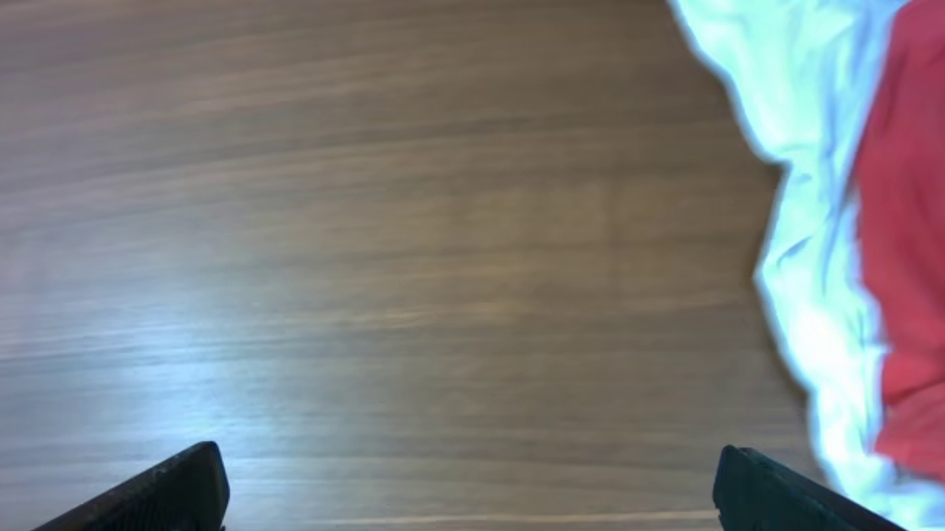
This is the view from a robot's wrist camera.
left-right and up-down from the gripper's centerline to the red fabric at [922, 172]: Right by 28.1 cm; up by 0.0 cm
